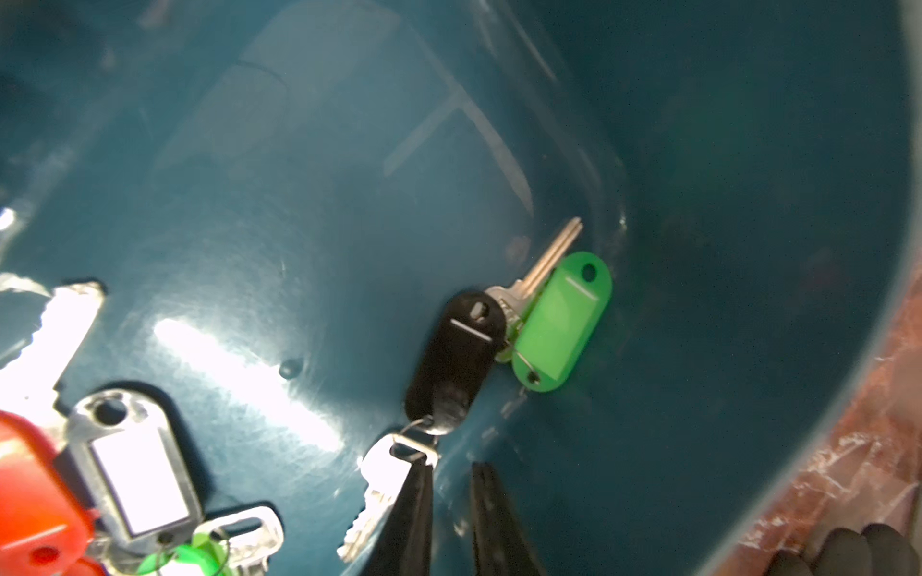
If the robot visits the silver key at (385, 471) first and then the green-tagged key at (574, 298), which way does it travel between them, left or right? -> right
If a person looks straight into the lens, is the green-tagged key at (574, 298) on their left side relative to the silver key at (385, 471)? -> yes
